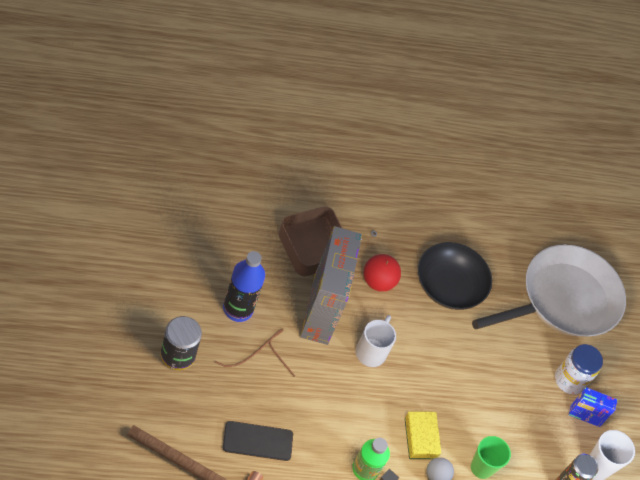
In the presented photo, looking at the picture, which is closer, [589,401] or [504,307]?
[589,401]

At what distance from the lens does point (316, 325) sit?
2859 millimetres

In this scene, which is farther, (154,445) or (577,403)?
(577,403)

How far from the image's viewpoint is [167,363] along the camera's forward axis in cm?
279.9

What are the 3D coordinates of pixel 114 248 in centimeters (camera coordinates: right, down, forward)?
(-44.7, 1.9, 293.9)

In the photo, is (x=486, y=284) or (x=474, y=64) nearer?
(x=486, y=284)

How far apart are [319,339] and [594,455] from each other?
62.7 centimetres

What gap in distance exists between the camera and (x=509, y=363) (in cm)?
298.7

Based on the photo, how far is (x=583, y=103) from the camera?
3.439 m

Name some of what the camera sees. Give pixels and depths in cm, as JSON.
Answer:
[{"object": "cup", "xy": [612, 453], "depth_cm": 287.1}, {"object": "box", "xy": [592, 407], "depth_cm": 289.2}]

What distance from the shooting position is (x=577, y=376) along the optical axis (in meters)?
2.906

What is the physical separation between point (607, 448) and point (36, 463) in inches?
46.80

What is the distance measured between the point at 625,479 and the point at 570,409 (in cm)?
18.7

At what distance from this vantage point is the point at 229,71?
3262 millimetres

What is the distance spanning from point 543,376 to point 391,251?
1.448 feet

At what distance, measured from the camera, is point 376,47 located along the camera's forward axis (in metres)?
3.398

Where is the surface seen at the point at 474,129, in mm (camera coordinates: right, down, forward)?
(380, -272, 3321)

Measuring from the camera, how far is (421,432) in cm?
281.6
